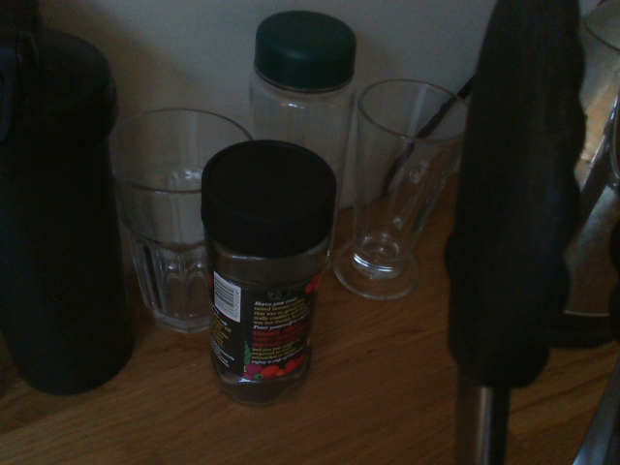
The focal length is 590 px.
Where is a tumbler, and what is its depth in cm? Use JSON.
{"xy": [174, 223], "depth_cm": 34.4}
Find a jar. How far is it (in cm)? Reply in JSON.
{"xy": [258, 315], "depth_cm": 31.6}
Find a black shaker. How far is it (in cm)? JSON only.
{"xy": [58, 213], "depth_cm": 27.6}
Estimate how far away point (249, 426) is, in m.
0.382
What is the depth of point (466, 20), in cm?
46.8
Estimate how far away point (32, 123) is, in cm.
23.8
